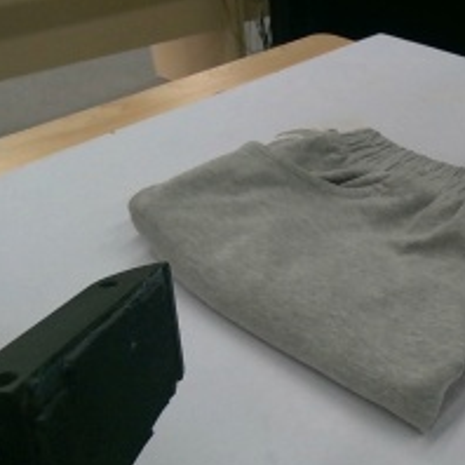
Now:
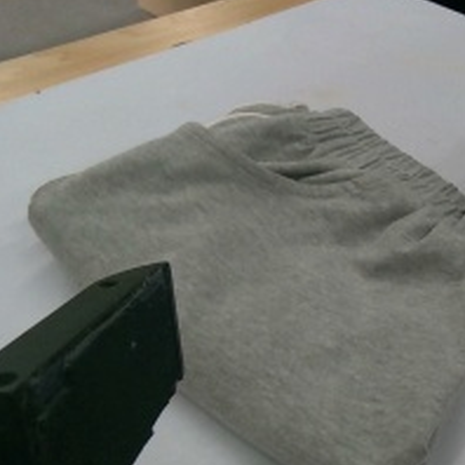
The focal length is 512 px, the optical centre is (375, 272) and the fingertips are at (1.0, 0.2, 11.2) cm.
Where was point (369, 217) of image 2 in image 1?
[398, 208]
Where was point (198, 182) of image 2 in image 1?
[260, 185]
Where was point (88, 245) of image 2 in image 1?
[180, 231]
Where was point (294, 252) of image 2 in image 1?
[340, 235]
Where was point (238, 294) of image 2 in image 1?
[301, 262]
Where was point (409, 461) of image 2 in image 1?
[449, 373]
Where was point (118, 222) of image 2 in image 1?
[202, 215]
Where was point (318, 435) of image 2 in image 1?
[374, 356]
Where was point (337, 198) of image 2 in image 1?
[370, 197]
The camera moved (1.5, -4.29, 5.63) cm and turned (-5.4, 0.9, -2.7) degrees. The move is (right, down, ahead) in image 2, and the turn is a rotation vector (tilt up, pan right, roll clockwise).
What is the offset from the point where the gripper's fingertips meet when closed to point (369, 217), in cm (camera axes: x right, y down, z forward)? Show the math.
Same point in image 1: (398, 208)
Lens distortion: small
Without the rotation = (398, 208) rotated by (5.4, -0.9, 2.7) degrees = (394, 159)
Shift in y = 159 − 217 = -58 px
Pixels from centre = 159 − 272 = -113 px
Depth = (focal length × move down − pixels from centre × move ahead) ÷ shift = (512 × (-4.29) − (-113) × 5.63) ÷ (-58) = (-2196.48 − (-636.19)) ÷ (-58) = -1560.29 ÷ (-58) = 26.9 cm
Right of the camera = (x − centre x) × depth ÷ focal length = (369 − 375) × 26.9 ÷ 512 = -0.3 cm
Down from the camera = (y − centre y) × depth ÷ focal length = (217 − 272) × 26.9 ÷ 512 = -2.9 cm
Offset = (right, down, depth) − fingertips = (-0.3, -2.9, 26.9) − (1.0, 0.2, 11.2) = (-1.3, -3.1, 15.7) cm
Between the fingers? no
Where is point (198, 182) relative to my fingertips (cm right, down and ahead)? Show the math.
Same point in image 1: (260, 185)
Lens distortion: small
Without the rotation = (260, 185) rotated by (5.4, -0.9, 2.7) degrees = (254, 128)
Shift in x = 254 − 198 = 56 px
Pixels from centre = 254 − 375 = -121 px
Depth = (focal length × move right − pixels from centre × move ahead) ÷ shift = (512 × 1.5 − (-121) × 5.63) ÷ 56 = (768 − (-681.23)) ÷ 56 = 1449.23 ÷ 56 = 25.9 cm
Right of the camera = (x − centre x) × depth ÷ focal length = (198 − 375) × 25.9 ÷ 512 = -9.0 cm
Down from the camera = (y − centre y) × depth ÷ focal length = (182 − 272) × 25.9 ÷ 512 = -4.6 cm
Offset = (right, down, depth) − fingertips = (-9.0, -4.6, 25.9) − (1.0, 0.2, 11.2) = (-10.0, -4.8, 14.7) cm
Between the fingers? no
